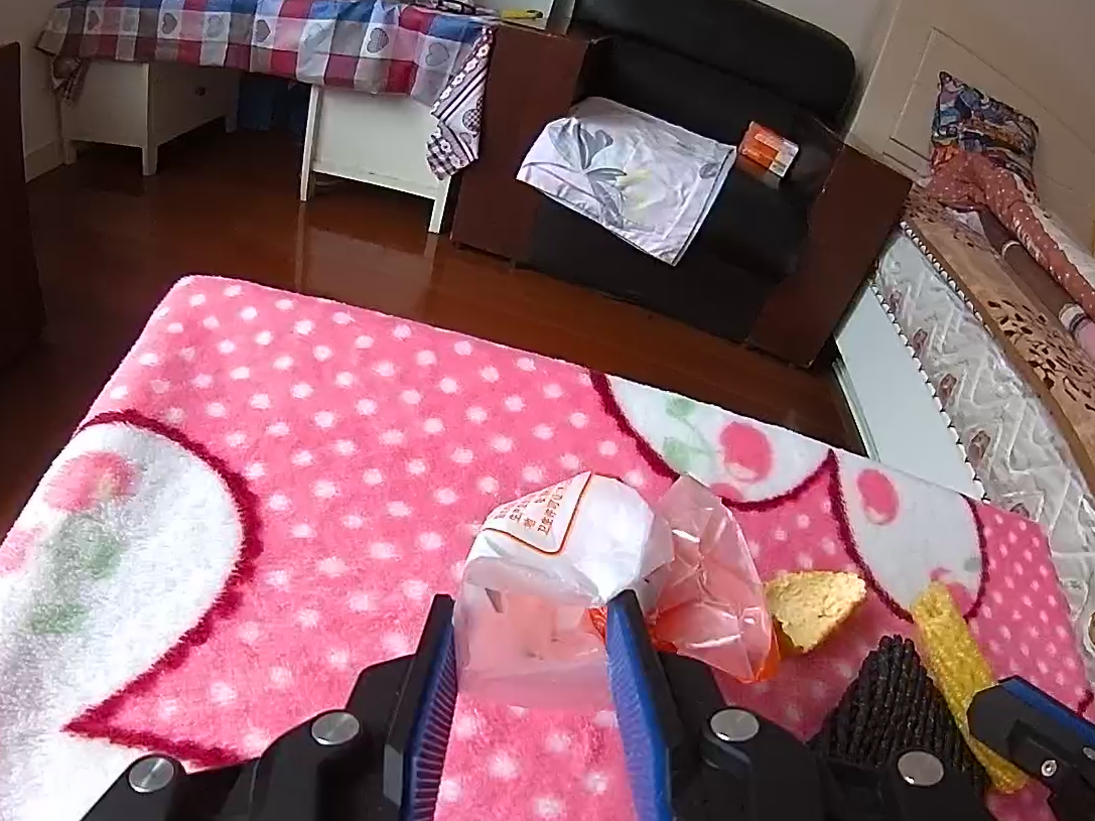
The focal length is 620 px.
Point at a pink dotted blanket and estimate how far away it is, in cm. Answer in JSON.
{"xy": [254, 517], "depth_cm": 19.9}
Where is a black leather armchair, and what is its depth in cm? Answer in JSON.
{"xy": [691, 52], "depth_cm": 140.3}
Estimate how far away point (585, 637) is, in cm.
12.7
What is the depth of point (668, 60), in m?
1.407
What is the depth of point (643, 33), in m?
1.396
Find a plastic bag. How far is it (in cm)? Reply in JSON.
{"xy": [551, 557], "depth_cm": 12.7}
